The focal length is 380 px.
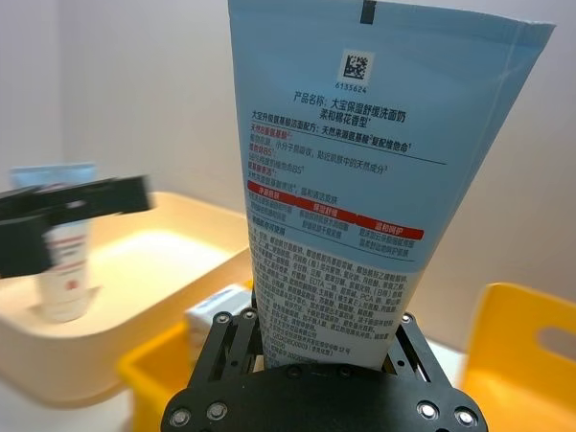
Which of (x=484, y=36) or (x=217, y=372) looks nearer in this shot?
(x=484, y=36)

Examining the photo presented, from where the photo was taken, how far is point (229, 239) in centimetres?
60.2

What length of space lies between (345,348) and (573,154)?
1.240ft

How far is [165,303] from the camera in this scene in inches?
14.18

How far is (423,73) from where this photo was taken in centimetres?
8.0

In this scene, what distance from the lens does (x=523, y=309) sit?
0.394 metres

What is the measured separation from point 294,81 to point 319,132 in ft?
0.044

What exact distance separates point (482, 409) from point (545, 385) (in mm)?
75

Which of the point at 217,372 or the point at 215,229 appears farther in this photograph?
the point at 215,229

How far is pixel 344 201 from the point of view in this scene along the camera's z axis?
0.099 meters

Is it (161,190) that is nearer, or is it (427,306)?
(427,306)

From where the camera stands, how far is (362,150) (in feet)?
0.299

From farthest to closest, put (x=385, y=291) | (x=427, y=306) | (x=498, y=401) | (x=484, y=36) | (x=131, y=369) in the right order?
(x=427, y=306)
(x=498, y=401)
(x=131, y=369)
(x=385, y=291)
(x=484, y=36)

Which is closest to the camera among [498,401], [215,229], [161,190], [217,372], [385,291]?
[385,291]

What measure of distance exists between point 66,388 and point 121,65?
1.766 ft

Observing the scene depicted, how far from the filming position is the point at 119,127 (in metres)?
0.695

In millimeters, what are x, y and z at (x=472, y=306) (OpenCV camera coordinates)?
(224, 111, 455)

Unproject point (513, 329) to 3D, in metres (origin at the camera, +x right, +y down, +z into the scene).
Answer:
(0.242, 0.123, 0.402)

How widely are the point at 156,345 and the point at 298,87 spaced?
11.04 inches

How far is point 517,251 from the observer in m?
0.416

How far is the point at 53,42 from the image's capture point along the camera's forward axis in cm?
68.2

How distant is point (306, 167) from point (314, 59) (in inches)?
1.03

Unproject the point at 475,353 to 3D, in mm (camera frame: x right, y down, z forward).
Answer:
(210, 155, 420)
